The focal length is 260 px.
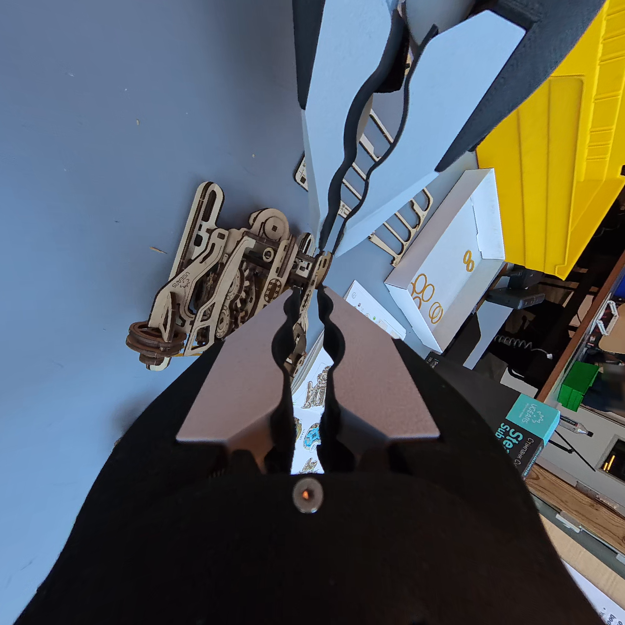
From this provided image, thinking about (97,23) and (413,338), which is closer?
(97,23)

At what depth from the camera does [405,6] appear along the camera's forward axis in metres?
0.099

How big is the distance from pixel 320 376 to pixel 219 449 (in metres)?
0.226

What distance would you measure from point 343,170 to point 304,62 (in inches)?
1.59

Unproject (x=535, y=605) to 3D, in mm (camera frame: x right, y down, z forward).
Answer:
(32, 43, 38)

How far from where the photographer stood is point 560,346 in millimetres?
1477

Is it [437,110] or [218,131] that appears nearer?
[437,110]

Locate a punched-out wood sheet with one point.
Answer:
[399, 216]

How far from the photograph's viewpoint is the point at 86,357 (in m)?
0.167

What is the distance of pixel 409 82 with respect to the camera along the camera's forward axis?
0.092 metres

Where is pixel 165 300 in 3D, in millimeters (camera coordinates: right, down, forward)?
(-84, -7, 150)

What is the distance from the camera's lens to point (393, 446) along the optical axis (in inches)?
2.48

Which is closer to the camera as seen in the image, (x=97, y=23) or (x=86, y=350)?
(x=97, y=23)

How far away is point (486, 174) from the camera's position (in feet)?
1.012

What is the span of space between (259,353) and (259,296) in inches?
2.53

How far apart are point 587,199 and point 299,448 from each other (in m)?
0.598

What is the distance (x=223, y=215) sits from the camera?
0.614 ft

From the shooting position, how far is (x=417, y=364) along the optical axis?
0.085 metres
